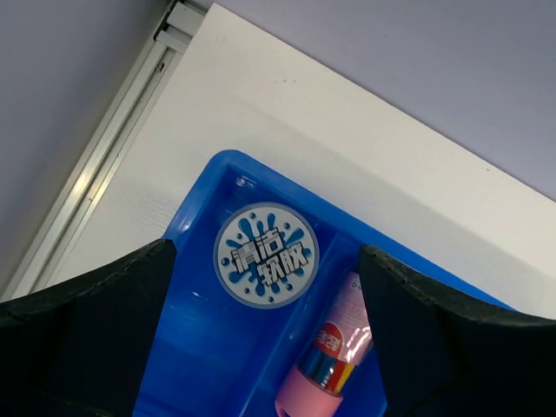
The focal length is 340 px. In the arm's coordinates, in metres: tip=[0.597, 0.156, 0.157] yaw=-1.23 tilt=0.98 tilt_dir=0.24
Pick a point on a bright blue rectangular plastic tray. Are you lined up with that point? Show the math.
Bright blue rectangular plastic tray: pixel (222, 356)
Spot straight below the gripper: (254, 248)
Gap right in the image ≈ -0.018 m
Gap up in the image ≈ -0.087 m
Image right, in the arm's axes = (cos(yaw), sin(yaw)) = (cos(-1.23), sin(-1.23)) = (0.334, -0.942)
Image up, in the arm's axes = (-sin(yaw), cos(yaw)) = (0.942, 0.334)
Move = gap right * image right + gap up * image up = -0.018 * (0.334, -0.942) + (-0.087) * (0.942, 0.334) = (-0.088, -0.012) m
New position = tip + move = (0.597, 0.156) + (-0.088, -0.012) = (0.509, 0.144) m
Length of the move = sqrt((-0.088)^2 + (-0.012)^2) = 0.089 m
Lined up (within 0.02 m)? 0.089 >= 0.02, so no
